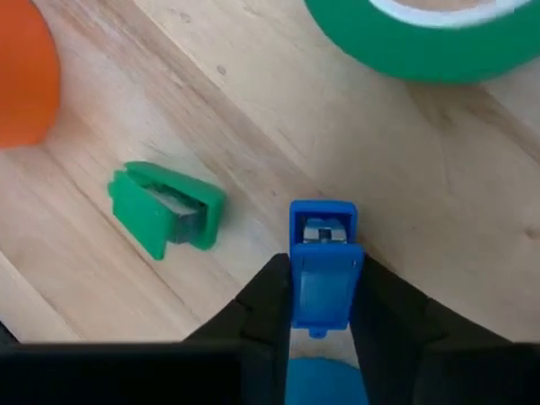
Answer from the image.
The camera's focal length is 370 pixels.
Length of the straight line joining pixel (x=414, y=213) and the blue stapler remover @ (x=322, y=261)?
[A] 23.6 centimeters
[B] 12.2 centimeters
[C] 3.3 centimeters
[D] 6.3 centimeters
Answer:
C
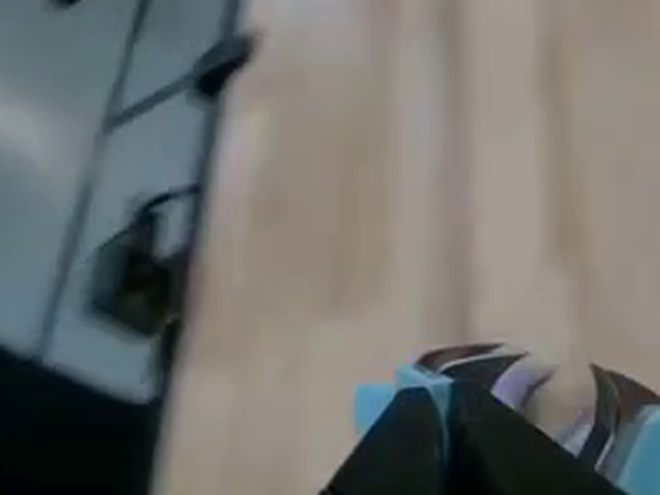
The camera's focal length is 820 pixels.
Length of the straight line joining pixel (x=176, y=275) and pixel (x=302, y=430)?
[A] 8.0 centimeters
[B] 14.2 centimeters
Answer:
B
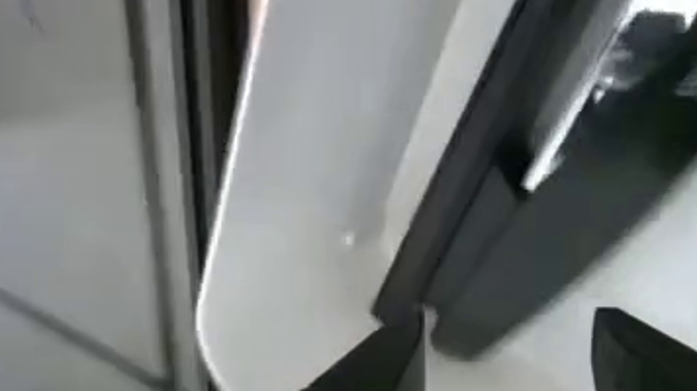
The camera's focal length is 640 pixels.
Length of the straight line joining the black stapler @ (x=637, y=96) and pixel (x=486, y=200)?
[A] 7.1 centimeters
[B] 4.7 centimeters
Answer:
B
